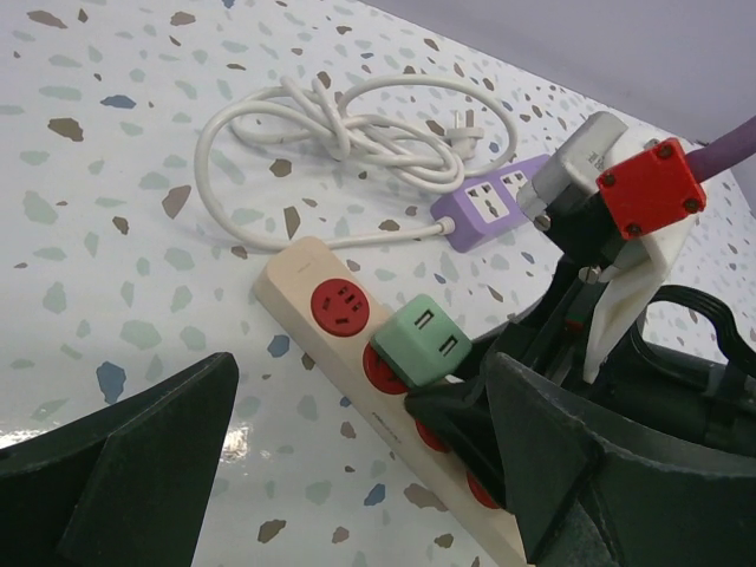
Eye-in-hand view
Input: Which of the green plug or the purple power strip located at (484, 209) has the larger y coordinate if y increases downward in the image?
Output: The green plug
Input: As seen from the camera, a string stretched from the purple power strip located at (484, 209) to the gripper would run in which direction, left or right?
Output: Left
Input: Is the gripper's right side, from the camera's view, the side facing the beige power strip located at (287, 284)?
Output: No
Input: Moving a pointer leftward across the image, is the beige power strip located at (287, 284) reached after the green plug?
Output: Yes
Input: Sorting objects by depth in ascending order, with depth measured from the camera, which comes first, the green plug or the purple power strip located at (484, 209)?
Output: The green plug
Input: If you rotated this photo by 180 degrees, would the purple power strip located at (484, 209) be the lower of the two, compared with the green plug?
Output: Yes
